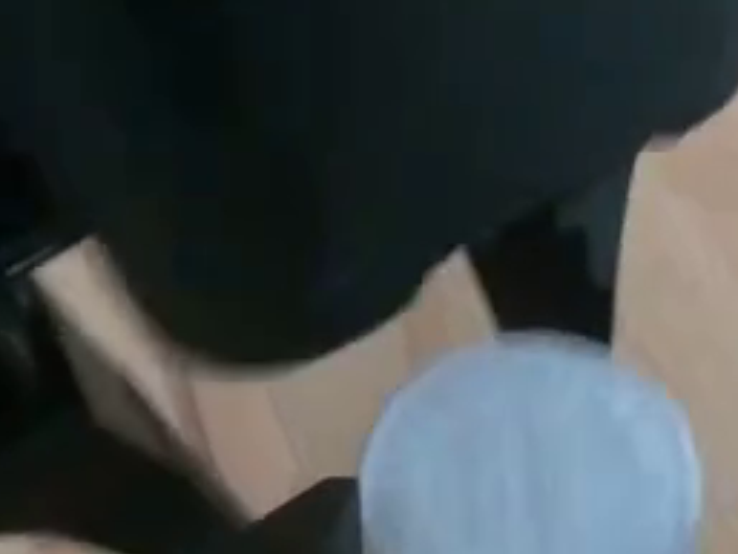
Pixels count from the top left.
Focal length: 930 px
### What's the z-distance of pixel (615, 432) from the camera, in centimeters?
Close to 11.8 cm.

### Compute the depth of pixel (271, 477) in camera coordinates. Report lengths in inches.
Its depth is about 14.6 in.

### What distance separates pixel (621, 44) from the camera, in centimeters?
6.3 cm, roughly.

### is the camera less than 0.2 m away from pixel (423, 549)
yes

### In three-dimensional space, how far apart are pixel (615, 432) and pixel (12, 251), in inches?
Approximately 3.0 in.

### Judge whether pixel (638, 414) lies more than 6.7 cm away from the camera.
yes

